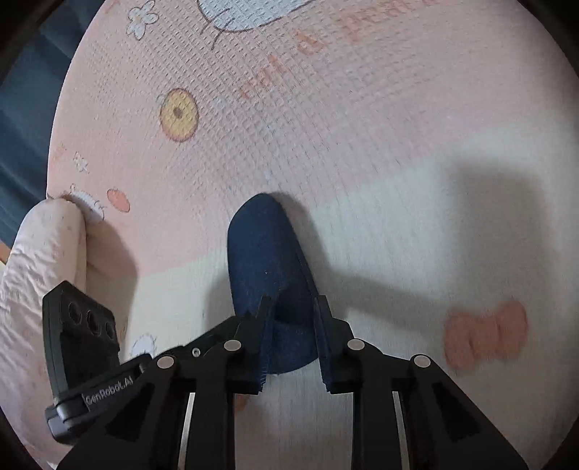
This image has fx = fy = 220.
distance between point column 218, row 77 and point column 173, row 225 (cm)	22.1
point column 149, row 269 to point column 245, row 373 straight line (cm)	44.6
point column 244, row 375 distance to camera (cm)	6.9
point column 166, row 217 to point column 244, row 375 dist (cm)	28.8
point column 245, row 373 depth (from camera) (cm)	7.0
